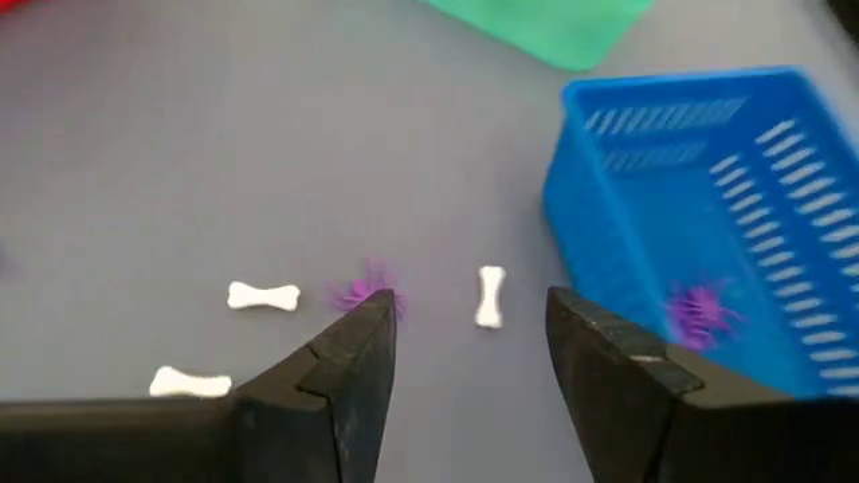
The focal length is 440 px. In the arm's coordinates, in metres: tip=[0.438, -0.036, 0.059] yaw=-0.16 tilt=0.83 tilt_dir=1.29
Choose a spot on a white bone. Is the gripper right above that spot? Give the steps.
White bone: pixel (175, 383)
Where the gripper would land: (437, 361)
Error right in the image ≈ -0.087 m
Error up in the image ≈ -0.011 m
Image right, in the arm's axes = (cos(yaw), sin(yaw)) = (cos(-0.16), sin(-0.16)) = (0.987, -0.159)
Image up, in the arm's axes = (-sin(yaw), cos(yaw)) = (0.159, 0.987)
Move = error right × image right + error up × image up = -0.087 × (0.987, -0.159) + (-0.011) × (0.159, 0.987) = (-0.088, 0.003) m
Target = tip + move = (0.438, -0.036) + (-0.088, 0.003) = (0.350, -0.033) m
Length of the move = √((-0.088)² + 0.003²) = 0.088 m
Lined up (within 0.02 m)? 0.088 ≥ 0.02, so no
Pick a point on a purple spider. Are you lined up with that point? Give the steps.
Purple spider: pixel (699, 315)
Where the gripper would land: (437, 361)
Error right in the image ≈ 0.112 m
Error up in the image ≈ 0.020 m
Image right, in the arm's axes = (cos(yaw), sin(yaw)) = (cos(-0.16), sin(-0.16)) = (0.987, -0.159)
Image up, in the arm's axes = (-sin(yaw), cos(yaw)) = (0.159, 0.987)
Move = error right × image right + error up × image up = 0.112 × (0.987, -0.159) + 0.020 × (0.159, 0.987) = (0.114, 0.002) m
Target = tip + move = (0.438, -0.036) + (0.114, 0.002) = (0.552, -0.034) m
Length of the move = √(0.114² + 0.002²) = 0.114 m
Lined up (within 0.02 m)? 0.114 ≥ 0.02, so no
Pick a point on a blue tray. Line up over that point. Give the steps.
Blue tray: pixel (702, 181)
Where the gripper would land: (437, 361)
Error right in the image ≈ 0.132 m
Error up in the image ≈ 0.088 m
Image right, in the arm's axes = (cos(yaw), sin(yaw)) = (cos(-0.16), sin(-0.16)) = (0.987, -0.159)
Image up, in the arm's axes = (-sin(yaw), cos(yaw)) = (0.159, 0.987)
Move = error right × image right + error up × image up = 0.132 × (0.987, -0.159) + 0.088 × (0.159, 0.987) = (0.144, 0.066) m
Target = tip + move = (0.438, -0.036) + (0.144, 0.066) = (0.582, 0.030) m
Length of the move = √(0.144² + 0.066²) = 0.158 m
Lined up before moving (within 0.02 m)? 0.158 ≥ 0.02, so no
